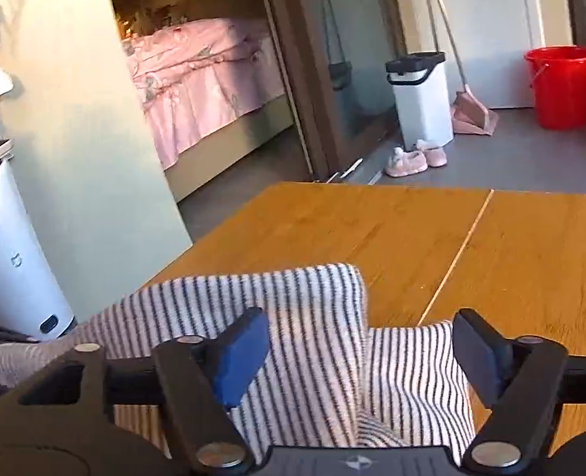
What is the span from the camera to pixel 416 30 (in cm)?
206.2

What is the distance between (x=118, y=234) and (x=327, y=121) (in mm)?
959

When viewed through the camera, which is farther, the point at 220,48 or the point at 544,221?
the point at 220,48

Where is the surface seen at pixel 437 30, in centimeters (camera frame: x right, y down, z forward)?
(63.5, -93.6, 188.1)

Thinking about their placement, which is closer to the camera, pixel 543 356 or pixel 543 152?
pixel 543 356

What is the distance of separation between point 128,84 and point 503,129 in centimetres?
160.2

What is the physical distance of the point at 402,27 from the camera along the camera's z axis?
206.2cm

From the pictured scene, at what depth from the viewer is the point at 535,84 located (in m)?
1.705

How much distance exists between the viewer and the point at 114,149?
864 millimetres

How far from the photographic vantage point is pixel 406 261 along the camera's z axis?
0.352 metres

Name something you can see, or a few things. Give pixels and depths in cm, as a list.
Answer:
- white bin (0,247): 46.0 cm

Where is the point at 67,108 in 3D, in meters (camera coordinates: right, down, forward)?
(-0.422, -0.227, 0.763)

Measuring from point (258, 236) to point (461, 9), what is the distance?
1.972m

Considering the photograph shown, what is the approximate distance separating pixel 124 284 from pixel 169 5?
3327mm

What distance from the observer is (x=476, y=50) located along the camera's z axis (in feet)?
6.447

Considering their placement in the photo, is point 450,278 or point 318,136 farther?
point 318,136

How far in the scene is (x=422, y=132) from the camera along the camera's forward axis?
1793 mm

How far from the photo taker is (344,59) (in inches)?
84.92
